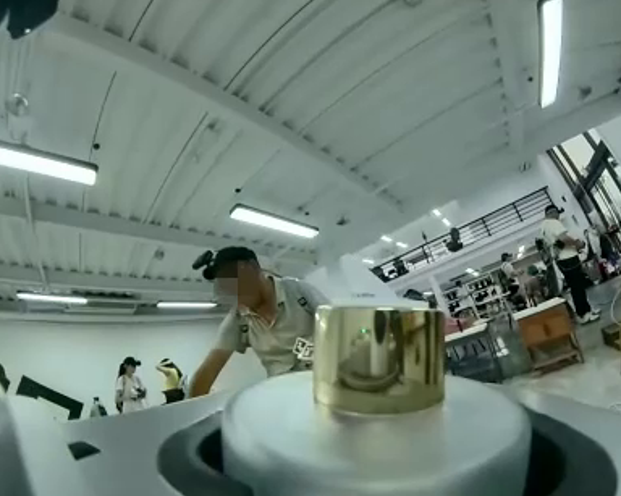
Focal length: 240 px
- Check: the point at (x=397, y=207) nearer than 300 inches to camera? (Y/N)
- Y.
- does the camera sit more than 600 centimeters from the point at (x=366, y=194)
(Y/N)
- N.
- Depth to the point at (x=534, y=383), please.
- Roughly 157.3 centimeters.
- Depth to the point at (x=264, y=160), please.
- Roughly 234.1 centimeters.
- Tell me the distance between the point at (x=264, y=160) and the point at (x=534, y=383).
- Roughly 355.9 centimeters.
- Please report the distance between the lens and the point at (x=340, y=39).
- Roughly 137.2 centimeters.
